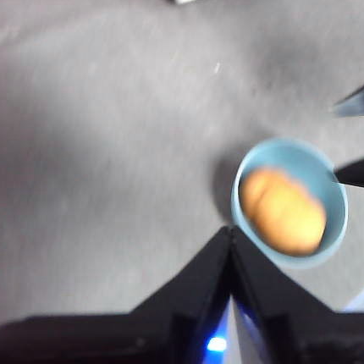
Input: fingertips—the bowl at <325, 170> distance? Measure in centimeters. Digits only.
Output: 29
